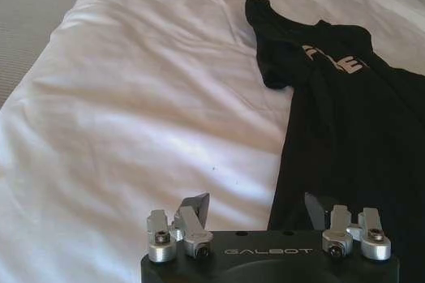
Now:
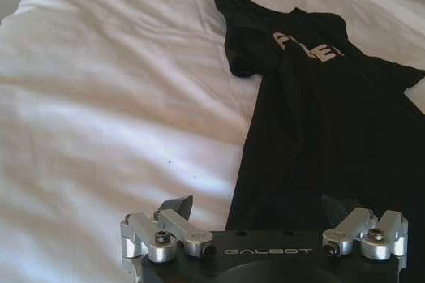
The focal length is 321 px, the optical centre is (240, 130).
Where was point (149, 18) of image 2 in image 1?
[184, 31]
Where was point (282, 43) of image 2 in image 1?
[311, 55]
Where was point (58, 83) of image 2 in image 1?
[109, 94]
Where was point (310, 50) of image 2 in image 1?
[336, 62]
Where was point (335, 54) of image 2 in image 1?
[361, 66]
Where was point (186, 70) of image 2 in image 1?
[222, 82]
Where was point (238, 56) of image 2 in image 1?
[271, 69]
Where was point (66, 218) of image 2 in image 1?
[128, 218]
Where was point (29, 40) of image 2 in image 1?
[80, 53]
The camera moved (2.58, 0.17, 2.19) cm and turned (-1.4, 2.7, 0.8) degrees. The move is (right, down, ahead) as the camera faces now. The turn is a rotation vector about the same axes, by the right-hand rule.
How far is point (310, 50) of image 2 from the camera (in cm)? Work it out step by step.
Match in image 1: (336, 62)
Lens distortion: small
Without the rotation = (336, 62) rotated by (1.4, -2.7, -0.8) degrees = (319, 53)
Parallax in x = 319 - 310 = 9 px, too small to triangulate
Depth ≈ 65.1 cm
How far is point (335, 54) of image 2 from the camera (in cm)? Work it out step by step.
Match in image 1: (361, 66)
Lens distortion: small
Without the rotation = (361, 66) rotated by (1.4, -2.7, -0.8) degrees = (344, 57)
Parallax in x = 344 - 335 = 9 px, too small to triangulate
Depth ≈ 63.4 cm
